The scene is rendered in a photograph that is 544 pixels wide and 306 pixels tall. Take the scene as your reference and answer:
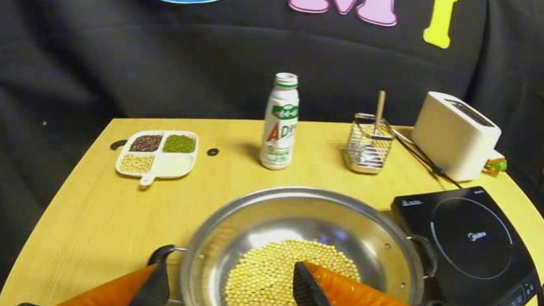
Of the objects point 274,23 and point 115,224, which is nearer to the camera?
point 115,224

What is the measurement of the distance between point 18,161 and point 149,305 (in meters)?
0.75

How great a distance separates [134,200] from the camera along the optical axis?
1.266 feet

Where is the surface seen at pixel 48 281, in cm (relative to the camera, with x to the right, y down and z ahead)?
(-28.7, 20.2, 21.1)

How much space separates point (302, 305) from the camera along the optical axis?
0.385ft

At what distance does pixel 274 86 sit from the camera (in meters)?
0.44

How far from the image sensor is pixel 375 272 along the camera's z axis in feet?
0.98

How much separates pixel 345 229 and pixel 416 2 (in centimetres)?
79.4

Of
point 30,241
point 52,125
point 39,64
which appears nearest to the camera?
point 30,241

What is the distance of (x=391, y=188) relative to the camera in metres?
0.49

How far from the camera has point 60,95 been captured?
0.53 m

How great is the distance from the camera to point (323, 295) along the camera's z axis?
0.342ft

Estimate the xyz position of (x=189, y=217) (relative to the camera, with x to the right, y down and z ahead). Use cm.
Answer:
(-12.4, 11.4, 37.8)

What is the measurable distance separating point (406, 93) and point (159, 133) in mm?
777

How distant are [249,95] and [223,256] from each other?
1.758 feet

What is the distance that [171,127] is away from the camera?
618 millimetres

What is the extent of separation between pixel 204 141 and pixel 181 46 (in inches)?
11.49

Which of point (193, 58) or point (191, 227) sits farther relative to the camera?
point (193, 58)

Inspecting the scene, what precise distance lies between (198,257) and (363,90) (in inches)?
28.39

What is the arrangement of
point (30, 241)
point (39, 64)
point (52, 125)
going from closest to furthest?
point (30, 241) < point (39, 64) < point (52, 125)

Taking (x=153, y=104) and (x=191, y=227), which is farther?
(x=153, y=104)

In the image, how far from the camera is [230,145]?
57.5 cm

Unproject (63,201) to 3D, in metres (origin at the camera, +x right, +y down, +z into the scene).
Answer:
(-0.355, 0.100, 0.339)
